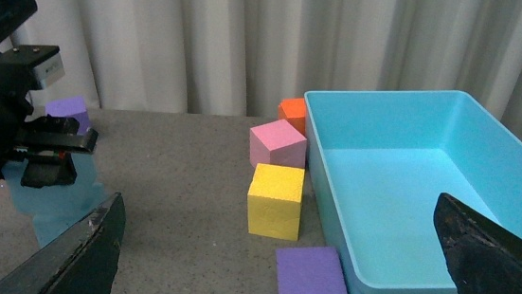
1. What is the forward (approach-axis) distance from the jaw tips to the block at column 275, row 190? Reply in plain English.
The approach depth from the fingertips to the block at column 275, row 190 is about 10.0 inches.
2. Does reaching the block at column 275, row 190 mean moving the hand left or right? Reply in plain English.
To bring the tool in line with the block at column 275, row 190, nudge it right.
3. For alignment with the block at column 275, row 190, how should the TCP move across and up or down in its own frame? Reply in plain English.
The sideways and vertical offset from the gripper's axis to the block at column 275, row 190 is 1.2 inches right and 8.4 inches down.
